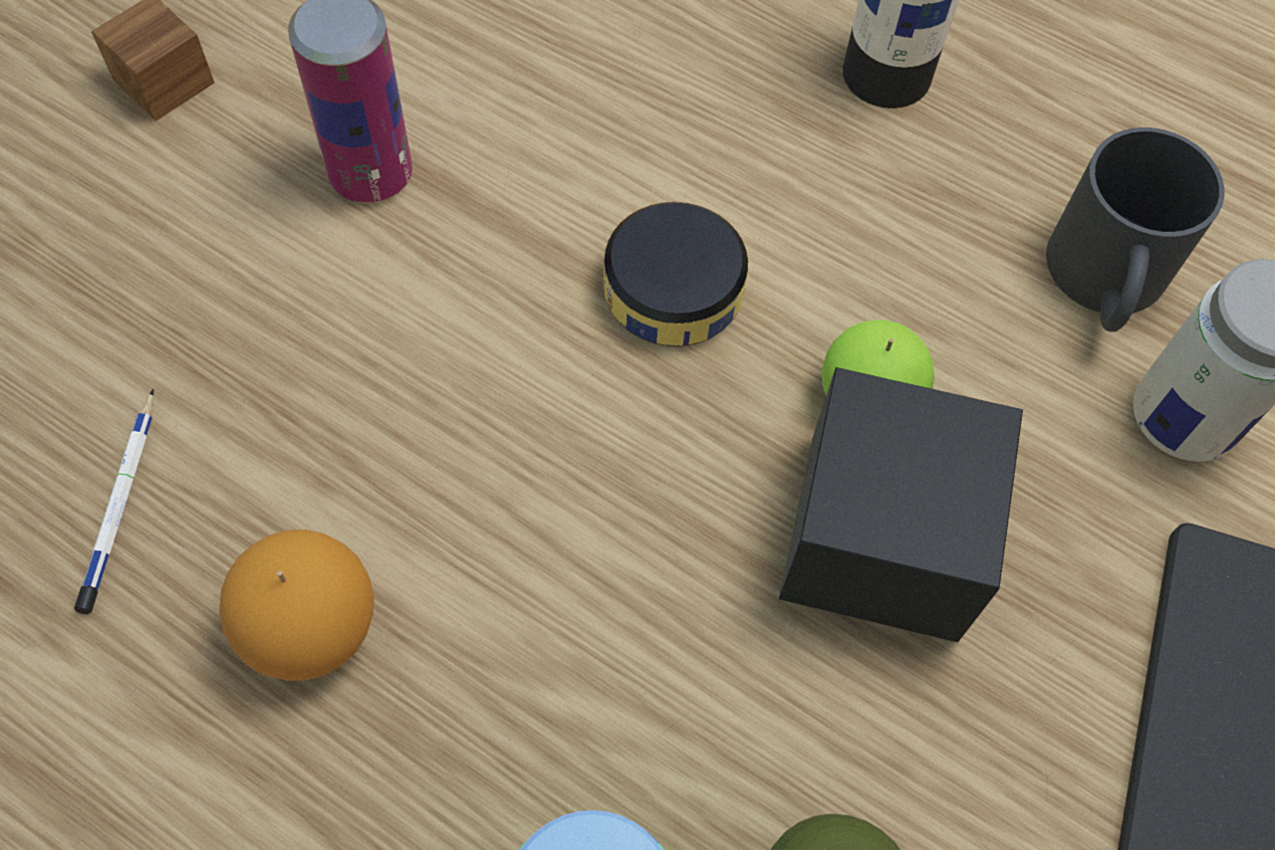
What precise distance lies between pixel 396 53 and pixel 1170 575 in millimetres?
582

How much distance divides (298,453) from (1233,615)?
0.52 m

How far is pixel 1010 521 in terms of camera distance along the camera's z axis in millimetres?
769

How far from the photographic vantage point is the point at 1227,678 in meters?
0.72

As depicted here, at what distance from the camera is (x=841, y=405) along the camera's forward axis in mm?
702

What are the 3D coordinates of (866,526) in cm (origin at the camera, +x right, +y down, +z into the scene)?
(11.2, 5.0, 67.2)

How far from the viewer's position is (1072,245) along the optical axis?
0.81 metres

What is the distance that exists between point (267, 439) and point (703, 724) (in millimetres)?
294

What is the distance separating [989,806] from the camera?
2.286 feet

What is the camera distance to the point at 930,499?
0.68 metres

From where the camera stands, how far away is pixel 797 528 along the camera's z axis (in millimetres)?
720

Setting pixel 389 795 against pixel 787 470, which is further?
pixel 787 470

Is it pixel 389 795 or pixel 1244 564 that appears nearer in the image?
pixel 389 795

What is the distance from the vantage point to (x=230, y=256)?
833 mm

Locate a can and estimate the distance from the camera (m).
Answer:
[674, 273], 0.795 m

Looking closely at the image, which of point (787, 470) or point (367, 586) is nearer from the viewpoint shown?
point (367, 586)

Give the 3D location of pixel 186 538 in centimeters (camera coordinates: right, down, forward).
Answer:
(-24.7, 6.3, 74.9)

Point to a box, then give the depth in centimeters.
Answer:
(903, 506), 67.8 centimeters

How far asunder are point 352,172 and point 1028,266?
41.8cm
